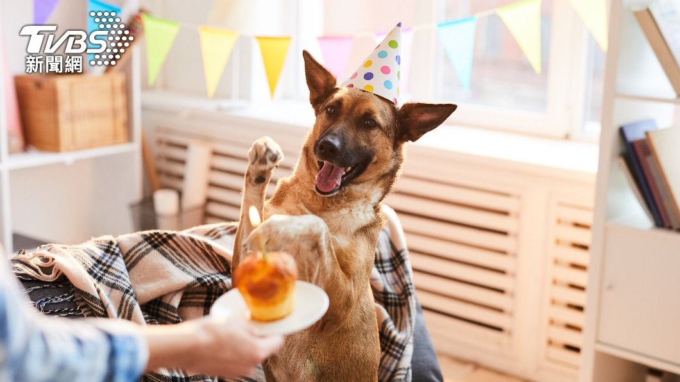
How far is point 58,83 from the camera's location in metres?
2.73

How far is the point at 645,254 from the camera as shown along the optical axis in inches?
76.0

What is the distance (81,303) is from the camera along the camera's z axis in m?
1.40

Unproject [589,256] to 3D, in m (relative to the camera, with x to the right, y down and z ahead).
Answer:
(0.68, 0.18, 2.03)

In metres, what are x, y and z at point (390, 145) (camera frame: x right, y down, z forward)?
(0.09, -0.08, 1.33)

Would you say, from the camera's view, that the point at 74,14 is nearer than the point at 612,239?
No

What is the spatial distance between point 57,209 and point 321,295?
2495mm

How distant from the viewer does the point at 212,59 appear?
107 inches

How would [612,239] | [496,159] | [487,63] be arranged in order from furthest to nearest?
[487,63] > [496,159] > [612,239]

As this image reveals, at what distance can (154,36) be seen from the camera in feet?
9.06

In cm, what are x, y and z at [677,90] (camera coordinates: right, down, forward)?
(83, -25, 185)

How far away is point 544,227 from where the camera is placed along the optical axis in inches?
97.1

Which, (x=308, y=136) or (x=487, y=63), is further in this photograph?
(x=487, y=63)

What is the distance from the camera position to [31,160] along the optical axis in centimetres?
272

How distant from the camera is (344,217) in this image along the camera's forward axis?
50.3 inches

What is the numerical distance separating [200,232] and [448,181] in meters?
1.16

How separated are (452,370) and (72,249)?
159 centimetres

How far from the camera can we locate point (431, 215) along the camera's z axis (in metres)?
2.69

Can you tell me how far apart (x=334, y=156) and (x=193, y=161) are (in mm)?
2027

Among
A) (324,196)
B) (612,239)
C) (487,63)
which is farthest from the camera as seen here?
(487,63)

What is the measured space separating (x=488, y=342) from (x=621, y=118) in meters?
1.04

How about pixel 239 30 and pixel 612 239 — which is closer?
pixel 612 239

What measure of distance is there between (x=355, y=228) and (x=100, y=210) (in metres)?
2.36
